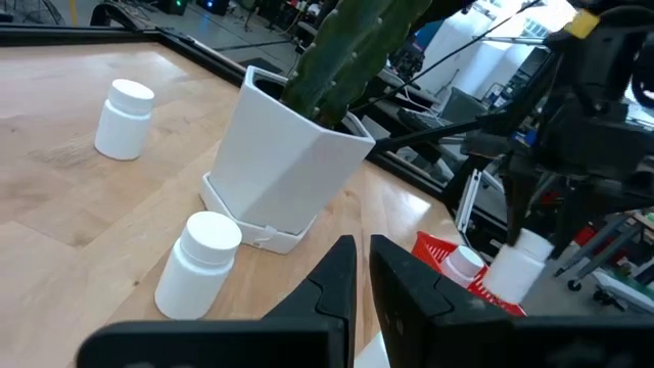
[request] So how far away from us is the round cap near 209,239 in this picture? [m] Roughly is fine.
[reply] It's 0.20 metres away.
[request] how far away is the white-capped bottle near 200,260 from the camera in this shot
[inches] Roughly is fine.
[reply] Close to 8 inches.
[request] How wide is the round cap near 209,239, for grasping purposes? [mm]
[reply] My estimate is 33 millimetres.
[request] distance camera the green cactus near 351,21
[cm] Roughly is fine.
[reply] Its depth is about 27 centimetres.
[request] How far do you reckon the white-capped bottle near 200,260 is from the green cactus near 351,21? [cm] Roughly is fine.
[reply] Roughly 21 centimetres.
